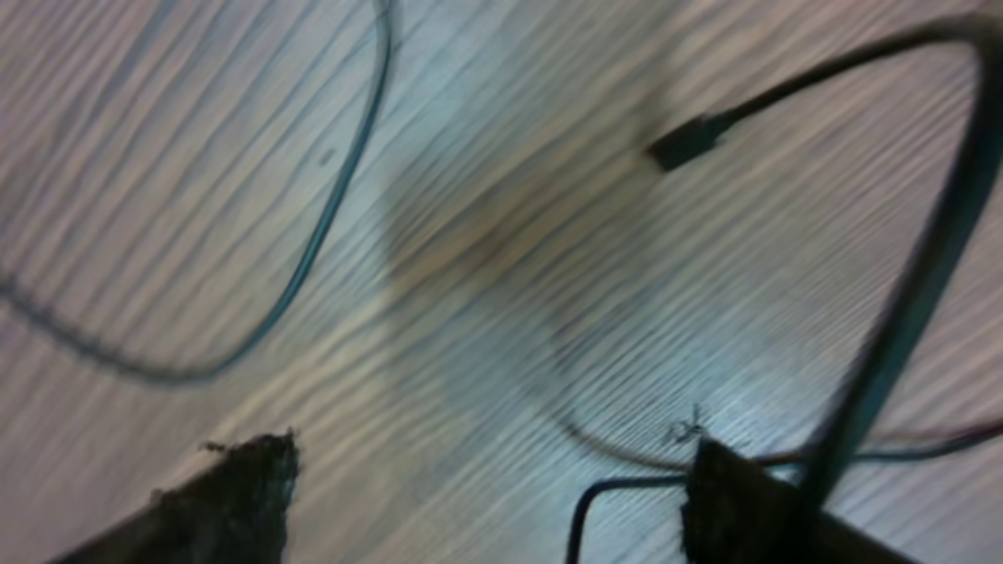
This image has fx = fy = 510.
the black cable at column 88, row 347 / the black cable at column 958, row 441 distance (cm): 36.2
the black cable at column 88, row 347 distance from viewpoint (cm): 20.3
